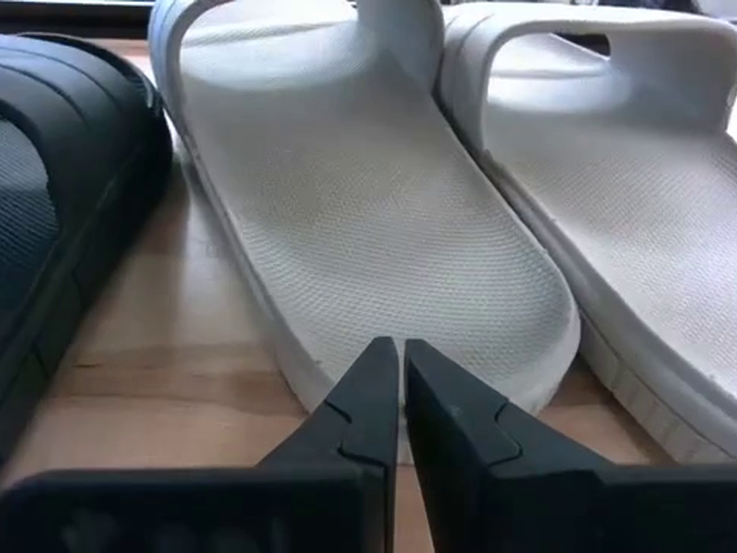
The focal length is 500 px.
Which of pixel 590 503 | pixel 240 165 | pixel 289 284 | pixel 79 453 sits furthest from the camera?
pixel 240 165

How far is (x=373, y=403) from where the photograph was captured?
0.248 feet

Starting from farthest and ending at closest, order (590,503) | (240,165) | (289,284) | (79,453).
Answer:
(240,165) → (289,284) → (79,453) → (590,503)

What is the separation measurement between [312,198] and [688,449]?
0.403ft

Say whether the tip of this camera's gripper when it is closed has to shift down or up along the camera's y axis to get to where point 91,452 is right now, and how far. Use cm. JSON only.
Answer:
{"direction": "down", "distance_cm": 2.2}

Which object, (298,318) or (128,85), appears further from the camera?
(128,85)

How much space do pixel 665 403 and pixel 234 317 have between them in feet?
0.380

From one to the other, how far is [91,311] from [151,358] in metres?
0.026

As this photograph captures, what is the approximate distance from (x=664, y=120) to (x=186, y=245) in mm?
186

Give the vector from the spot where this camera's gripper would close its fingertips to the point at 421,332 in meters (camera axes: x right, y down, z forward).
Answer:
(0.004, -0.004, 0.021)

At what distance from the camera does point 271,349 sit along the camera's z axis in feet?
0.451

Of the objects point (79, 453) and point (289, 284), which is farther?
point (289, 284)

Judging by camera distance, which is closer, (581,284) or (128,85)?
(581,284)

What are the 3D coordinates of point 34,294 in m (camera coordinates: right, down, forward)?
(-0.087, 0.005, 0.128)

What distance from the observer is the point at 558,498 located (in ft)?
0.133

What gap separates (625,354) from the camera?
0.431 feet

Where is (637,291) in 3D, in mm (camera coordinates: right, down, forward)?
(74, 4, 138)

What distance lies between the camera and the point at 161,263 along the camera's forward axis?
15.8cm

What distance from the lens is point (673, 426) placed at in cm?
12.2

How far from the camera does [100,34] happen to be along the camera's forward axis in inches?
11.50

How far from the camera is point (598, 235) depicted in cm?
15.4

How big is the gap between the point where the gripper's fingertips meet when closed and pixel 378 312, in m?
0.027

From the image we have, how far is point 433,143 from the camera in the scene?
0.587ft

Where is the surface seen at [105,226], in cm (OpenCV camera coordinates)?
(-7.9, -1.5, 14.8)

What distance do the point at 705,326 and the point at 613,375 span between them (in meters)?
0.027

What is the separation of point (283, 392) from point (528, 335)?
0.065 m

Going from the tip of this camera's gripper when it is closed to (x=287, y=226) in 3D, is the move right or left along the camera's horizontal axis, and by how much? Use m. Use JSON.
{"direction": "left", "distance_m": 0.034}
